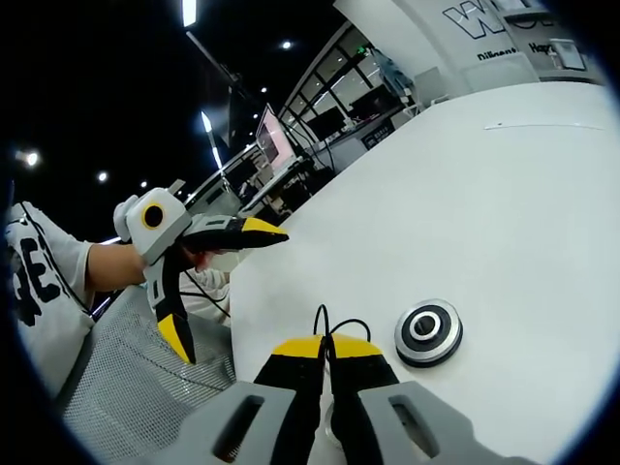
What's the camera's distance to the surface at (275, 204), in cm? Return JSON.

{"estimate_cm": 364.4}

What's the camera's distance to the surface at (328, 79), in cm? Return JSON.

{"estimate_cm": 318.0}

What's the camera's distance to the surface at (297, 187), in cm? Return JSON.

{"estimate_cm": 335.1}

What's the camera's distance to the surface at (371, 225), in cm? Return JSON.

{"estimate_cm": 27.7}

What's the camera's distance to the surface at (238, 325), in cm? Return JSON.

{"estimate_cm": 28.0}

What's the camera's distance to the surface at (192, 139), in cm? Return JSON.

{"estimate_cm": 315.3}

